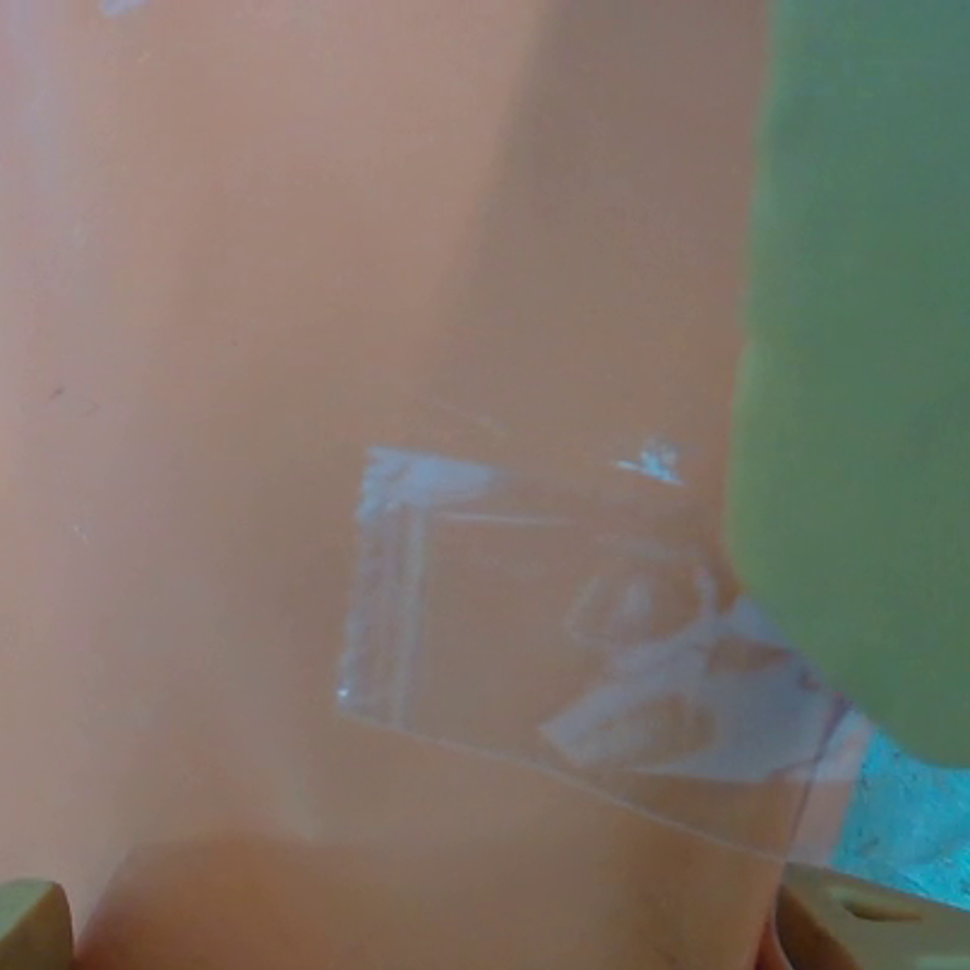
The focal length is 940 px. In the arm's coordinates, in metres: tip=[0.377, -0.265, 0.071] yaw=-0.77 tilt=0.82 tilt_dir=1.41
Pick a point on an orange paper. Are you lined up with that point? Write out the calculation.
Orange paper: at (234, 361)
Where the gripper would land, going straight down: (399, 911)
Gap right in the image ≈ -0.007 m
Gap up in the image ≈ 0.053 m
Image right, in the arm's axes = (cos(yaw), sin(yaw)) = (cos(-0.77), sin(-0.77)) = (0.718, -0.696)
Image up, in the arm's axes = (-sin(yaw), cos(yaw)) = (0.696, 0.718)
Move = gap right · image right + gap up · image up = -0.007 · (0.718, -0.696) + 0.053 · (0.696, 0.718) = (0.032, 0.043) m
Target = tip + move = (0.377, -0.265) + (0.032, 0.043) = (0.409, -0.222) m
Length of the move = √(0.032² + 0.043²) = 0.054 m
Lined up (within 0.02 m)? 0.054 ≥ 0.02, so no
